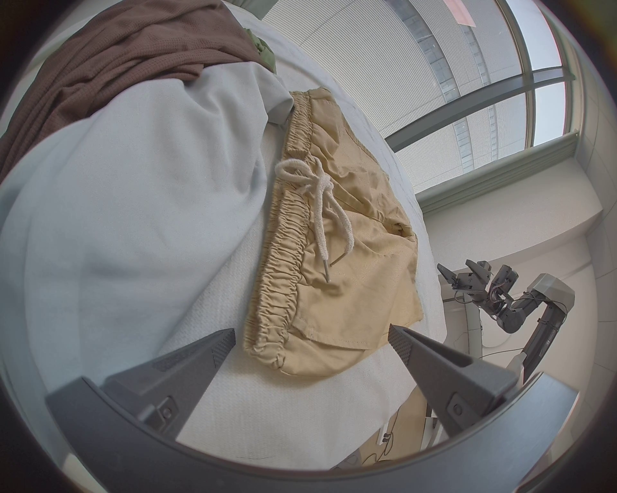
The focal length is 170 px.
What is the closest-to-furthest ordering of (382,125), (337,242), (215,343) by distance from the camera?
(215,343) → (337,242) → (382,125)

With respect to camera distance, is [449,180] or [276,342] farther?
[449,180]

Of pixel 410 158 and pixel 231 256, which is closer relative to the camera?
pixel 231 256

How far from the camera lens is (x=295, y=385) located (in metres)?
0.11

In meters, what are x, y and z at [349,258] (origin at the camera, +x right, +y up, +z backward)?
(0.051, -0.014, -0.196)

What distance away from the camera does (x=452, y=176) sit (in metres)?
1.37

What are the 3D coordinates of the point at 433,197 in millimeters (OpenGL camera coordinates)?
(1403, 552, -1530)

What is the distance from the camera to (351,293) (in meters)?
0.18

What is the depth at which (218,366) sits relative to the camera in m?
0.07

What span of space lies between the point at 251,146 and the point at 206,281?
0.10 metres

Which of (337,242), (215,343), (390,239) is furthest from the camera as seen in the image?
(390,239)

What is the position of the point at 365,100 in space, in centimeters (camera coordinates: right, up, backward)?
(42.0, 106.6, -92.7)

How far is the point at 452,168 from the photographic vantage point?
129.2 cm

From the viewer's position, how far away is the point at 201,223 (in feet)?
0.24

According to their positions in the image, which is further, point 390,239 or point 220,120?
point 390,239

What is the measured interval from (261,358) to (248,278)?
0.177 feet

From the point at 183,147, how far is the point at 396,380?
0.40 meters

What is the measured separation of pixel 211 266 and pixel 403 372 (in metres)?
0.38

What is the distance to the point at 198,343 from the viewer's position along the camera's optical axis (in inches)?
2.45

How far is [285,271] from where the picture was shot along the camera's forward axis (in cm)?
12.2

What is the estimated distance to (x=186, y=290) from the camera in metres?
0.06

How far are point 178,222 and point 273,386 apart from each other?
4.85 inches

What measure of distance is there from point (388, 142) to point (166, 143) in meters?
1.67
